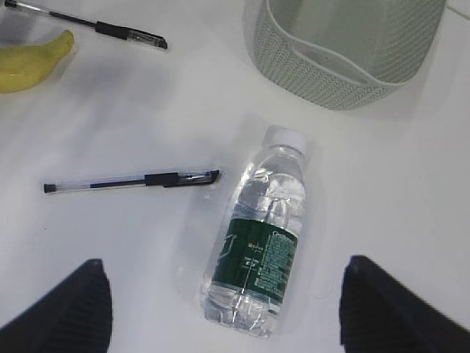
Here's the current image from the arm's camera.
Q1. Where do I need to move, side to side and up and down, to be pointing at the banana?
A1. Left 0.167 m; up 0.002 m

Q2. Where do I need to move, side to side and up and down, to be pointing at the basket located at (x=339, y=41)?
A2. Right 0.134 m; up 0.007 m

